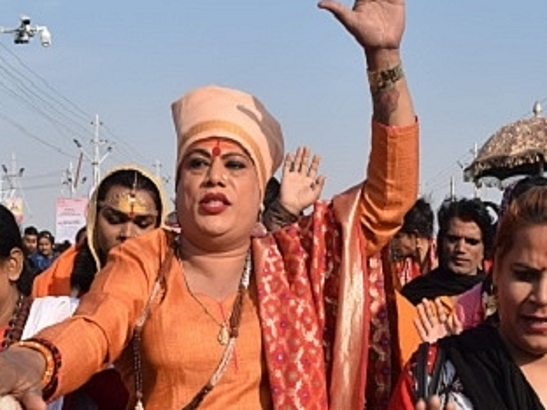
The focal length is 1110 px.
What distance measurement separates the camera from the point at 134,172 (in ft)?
15.8

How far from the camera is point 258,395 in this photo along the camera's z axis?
299cm

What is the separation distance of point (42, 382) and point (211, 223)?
28.6 inches

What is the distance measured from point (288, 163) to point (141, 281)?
146 cm

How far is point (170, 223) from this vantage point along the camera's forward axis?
4.77 meters

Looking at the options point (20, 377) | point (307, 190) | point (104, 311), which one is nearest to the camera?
point (20, 377)

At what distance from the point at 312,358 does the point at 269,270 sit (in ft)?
0.93

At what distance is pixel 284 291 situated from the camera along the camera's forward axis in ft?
10.1

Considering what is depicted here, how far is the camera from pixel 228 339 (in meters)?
2.98

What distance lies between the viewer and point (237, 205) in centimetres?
307

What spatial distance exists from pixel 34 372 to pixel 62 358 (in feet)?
0.62

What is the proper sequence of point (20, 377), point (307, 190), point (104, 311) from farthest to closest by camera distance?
point (307, 190) → point (104, 311) → point (20, 377)

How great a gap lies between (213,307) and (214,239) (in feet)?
0.61

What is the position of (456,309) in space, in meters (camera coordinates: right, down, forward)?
(0.69, 0.39, 4.23)

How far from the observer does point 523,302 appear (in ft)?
9.25

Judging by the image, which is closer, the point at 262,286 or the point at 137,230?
the point at 262,286

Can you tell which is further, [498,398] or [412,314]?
[412,314]

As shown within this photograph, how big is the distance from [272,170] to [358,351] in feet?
1.99

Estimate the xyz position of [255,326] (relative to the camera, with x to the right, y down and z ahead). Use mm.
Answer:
(-50, 332, 3026)

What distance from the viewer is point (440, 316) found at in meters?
4.07

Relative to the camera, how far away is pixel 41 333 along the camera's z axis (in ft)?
8.79

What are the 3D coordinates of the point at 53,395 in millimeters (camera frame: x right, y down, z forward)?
(-516, 447, 2584)

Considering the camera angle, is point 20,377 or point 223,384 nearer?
point 20,377
